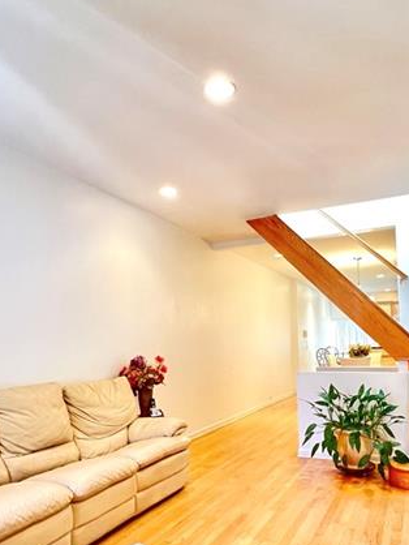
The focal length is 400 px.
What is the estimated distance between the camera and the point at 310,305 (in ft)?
31.4

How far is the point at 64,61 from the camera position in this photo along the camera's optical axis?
7.39ft

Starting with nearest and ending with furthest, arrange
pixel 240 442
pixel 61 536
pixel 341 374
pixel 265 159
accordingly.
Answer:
pixel 61 536 → pixel 265 159 → pixel 341 374 → pixel 240 442

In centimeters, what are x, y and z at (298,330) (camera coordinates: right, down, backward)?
(215, 135, -866)

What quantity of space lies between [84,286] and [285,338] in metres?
5.23

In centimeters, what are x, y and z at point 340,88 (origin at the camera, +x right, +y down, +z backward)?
(81, -106, -238)

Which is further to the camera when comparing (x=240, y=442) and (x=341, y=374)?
(x=240, y=442)

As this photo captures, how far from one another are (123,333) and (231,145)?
2.08 meters

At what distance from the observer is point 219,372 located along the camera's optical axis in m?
5.55

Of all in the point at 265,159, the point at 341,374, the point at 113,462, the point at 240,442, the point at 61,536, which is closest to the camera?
the point at 61,536

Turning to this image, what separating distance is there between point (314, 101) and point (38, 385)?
2.70 m

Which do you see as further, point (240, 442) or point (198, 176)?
point (240, 442)

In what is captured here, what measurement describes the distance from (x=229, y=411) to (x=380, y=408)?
2.75 m

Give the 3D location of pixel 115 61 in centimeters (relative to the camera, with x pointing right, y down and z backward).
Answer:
(-44, -105, -223)

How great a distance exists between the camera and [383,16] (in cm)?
189

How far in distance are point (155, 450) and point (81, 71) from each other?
248 cm

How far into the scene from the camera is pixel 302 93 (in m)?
2.44

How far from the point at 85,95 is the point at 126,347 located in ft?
7.64

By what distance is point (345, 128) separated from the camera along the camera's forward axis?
9.15 feet

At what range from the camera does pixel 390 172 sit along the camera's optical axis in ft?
11.4

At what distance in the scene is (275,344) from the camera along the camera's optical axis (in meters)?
7.44

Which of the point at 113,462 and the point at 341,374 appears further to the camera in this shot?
the point at 341,374

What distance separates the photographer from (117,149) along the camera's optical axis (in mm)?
3147
